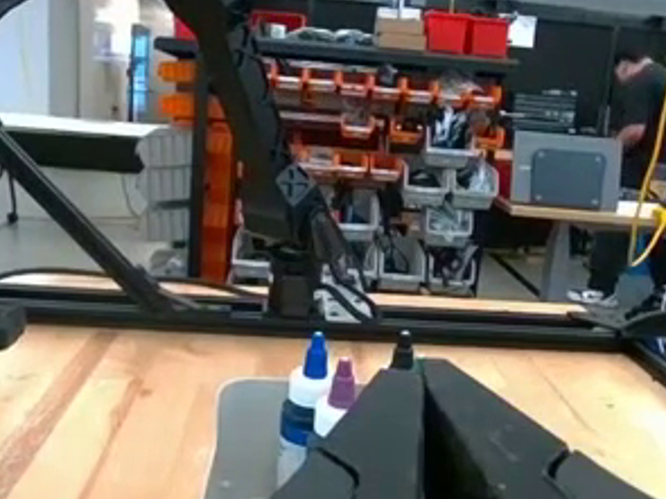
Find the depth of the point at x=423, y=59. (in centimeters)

217.6 centimeters

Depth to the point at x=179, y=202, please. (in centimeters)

269.2 centimeters

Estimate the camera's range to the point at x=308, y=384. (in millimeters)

401 millimeters

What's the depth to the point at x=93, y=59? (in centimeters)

459.6 centimeters

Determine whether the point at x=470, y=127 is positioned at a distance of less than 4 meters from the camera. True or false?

True

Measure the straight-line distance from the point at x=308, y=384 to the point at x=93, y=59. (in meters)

4.618 meters

